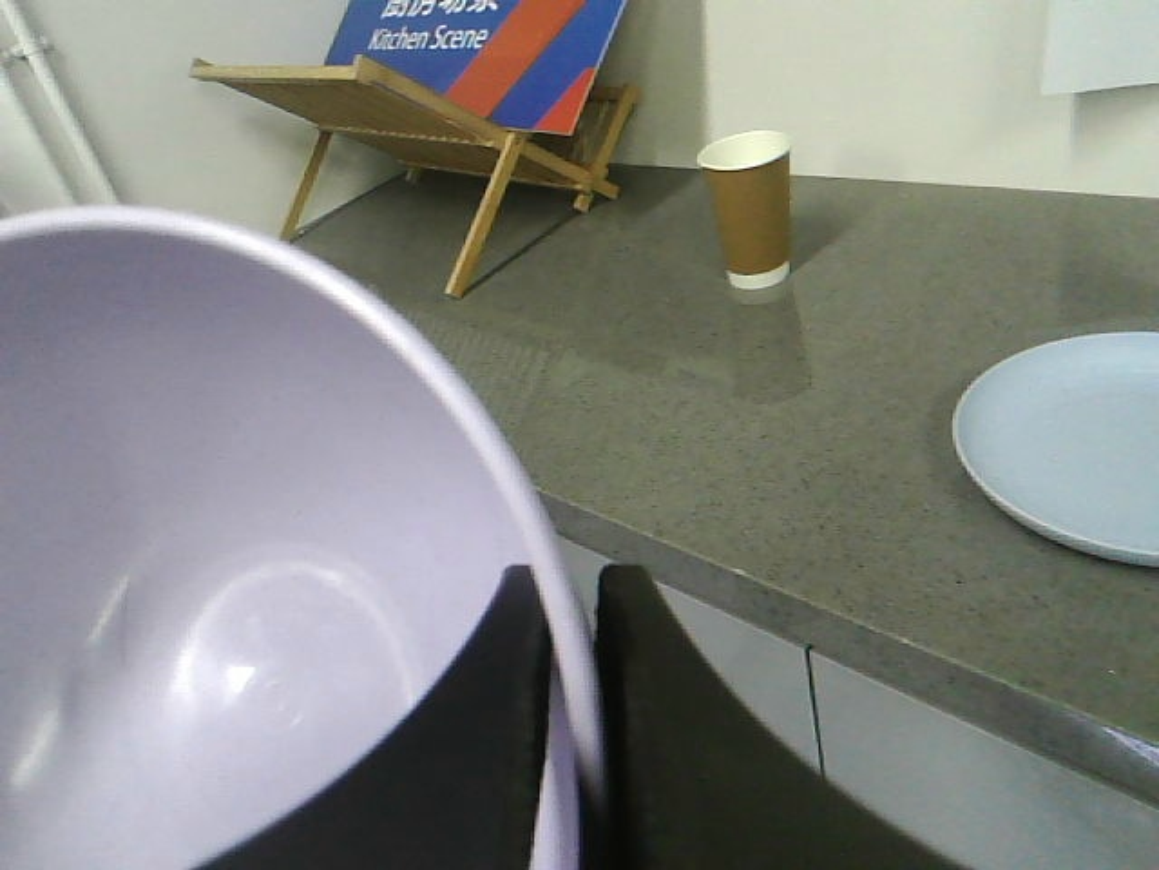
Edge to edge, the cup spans 72 mm.
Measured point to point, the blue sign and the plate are 832 mm apart.
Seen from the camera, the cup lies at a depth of 837 mm.
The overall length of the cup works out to 153 mm.
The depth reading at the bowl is 164 mm.
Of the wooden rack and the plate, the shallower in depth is the plate.
